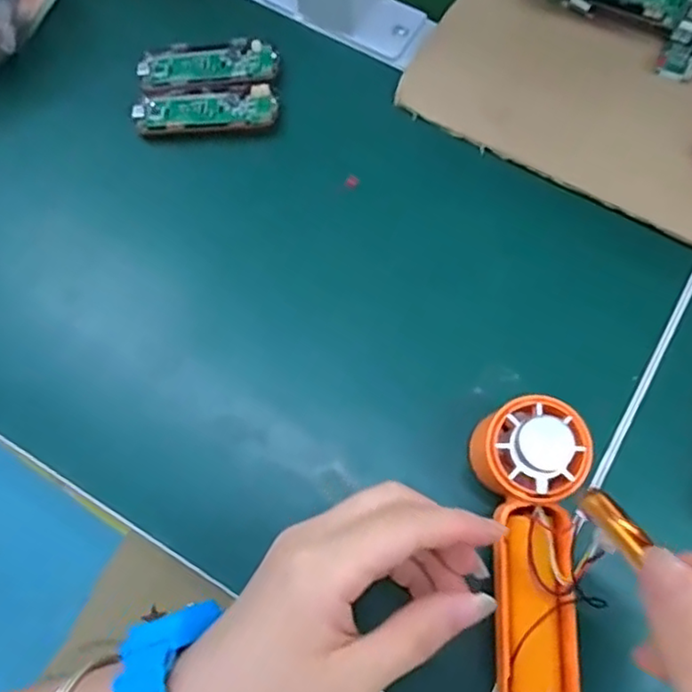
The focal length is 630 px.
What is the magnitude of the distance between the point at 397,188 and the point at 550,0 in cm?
15.3

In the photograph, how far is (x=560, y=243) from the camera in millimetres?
344

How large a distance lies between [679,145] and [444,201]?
135 millimetres

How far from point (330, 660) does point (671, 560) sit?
115mm

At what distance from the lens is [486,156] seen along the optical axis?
35.8cm

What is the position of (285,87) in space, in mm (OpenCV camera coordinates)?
(-36, -151, 367)

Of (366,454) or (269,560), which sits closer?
(269,560)

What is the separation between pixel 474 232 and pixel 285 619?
0.225 meters

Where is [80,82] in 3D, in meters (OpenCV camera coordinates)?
(-0.164, -0.163, 0.388)

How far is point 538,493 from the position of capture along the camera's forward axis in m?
0.259

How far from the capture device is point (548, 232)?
345mm

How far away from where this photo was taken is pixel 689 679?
16.7 centimetres

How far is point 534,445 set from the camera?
0.260m

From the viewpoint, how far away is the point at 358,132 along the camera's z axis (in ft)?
1.176

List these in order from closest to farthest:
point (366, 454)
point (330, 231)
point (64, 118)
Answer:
point (366, 454), point (330, 231), point (64, 118)

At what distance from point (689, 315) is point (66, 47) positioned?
390mm

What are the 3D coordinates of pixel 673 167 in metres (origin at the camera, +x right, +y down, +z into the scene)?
(0.181, -0.099, 0.347)

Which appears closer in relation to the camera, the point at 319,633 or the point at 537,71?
the point at 319,633

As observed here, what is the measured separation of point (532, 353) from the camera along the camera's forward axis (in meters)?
0.328

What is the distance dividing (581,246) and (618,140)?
0.226 feet

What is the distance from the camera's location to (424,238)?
348 mm

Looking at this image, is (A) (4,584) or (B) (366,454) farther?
(A) (4,584)

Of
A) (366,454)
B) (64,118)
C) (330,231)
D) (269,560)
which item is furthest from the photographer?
(64,118)
